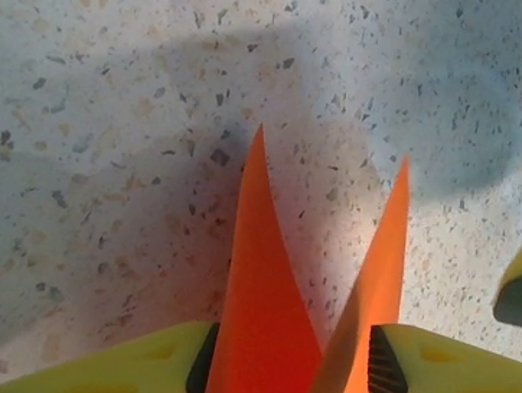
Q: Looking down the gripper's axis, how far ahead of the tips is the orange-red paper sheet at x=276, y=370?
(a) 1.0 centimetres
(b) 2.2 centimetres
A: (b) 2.2 centimetres
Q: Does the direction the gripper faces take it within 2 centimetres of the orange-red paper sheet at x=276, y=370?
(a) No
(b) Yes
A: (a) No
